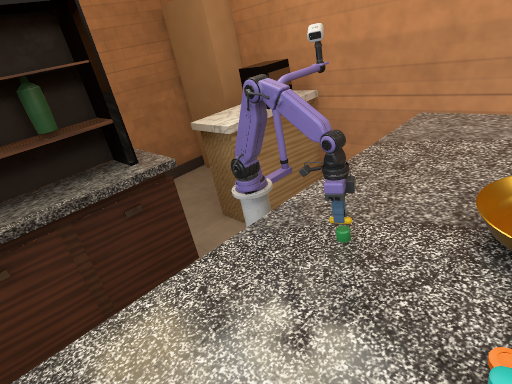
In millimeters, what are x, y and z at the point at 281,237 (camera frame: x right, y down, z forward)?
(78, 139, 1004)

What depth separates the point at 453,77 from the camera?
222.5cm

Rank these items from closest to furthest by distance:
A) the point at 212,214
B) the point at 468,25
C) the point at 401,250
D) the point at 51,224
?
the point at 401,250 < the point at 51,224 < the point at 468,25 < the point at 212,214

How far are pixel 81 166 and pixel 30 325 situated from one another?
92.0cm

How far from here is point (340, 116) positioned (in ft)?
9.88

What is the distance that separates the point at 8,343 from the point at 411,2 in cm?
311.4

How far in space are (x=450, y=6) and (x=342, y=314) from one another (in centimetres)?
224.0

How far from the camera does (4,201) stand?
6.035ft

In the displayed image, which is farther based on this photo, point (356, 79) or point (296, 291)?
point (356, 79)

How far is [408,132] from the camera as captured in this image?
1597 millimetres

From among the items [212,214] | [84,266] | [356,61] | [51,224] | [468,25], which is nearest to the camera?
[51,224]

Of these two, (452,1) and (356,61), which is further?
(356,61)

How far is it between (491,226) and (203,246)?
230.5 centimetres

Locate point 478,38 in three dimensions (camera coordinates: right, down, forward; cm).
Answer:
(138.3, -95.4, 203.8)

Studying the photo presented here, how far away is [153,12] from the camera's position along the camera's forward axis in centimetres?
382.6

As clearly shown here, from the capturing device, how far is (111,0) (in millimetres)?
3508

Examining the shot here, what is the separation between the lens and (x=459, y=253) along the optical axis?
798 mm

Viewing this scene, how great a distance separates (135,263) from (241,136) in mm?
1349

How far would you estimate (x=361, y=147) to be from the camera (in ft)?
9.81

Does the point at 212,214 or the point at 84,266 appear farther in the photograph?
the point at 212,214

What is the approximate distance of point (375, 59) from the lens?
8.385 ft

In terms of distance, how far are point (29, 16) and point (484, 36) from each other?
2.61m

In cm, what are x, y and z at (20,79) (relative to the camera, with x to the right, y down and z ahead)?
(-118.5, -56.6, 165.0)
